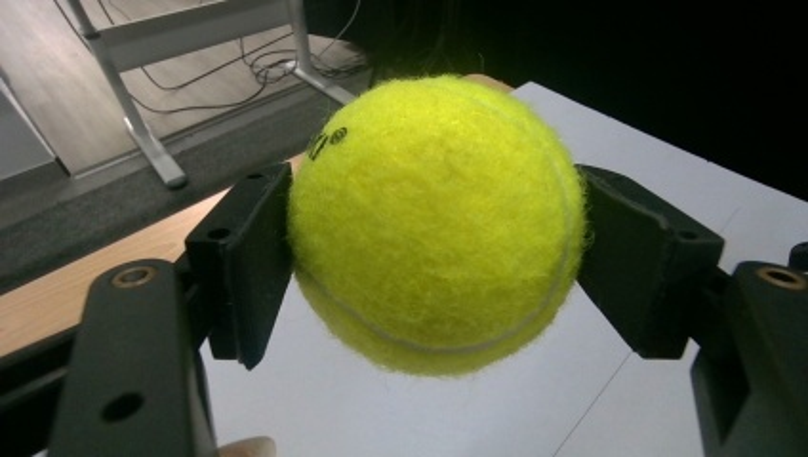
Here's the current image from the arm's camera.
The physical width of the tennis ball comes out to 2.7 inches.
